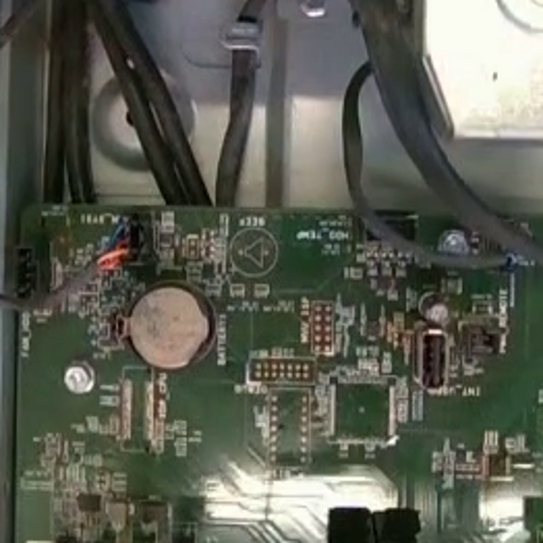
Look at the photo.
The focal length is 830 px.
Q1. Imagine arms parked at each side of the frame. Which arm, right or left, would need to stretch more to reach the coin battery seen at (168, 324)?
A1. Right

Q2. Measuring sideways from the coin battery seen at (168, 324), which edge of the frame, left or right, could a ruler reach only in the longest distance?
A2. Right

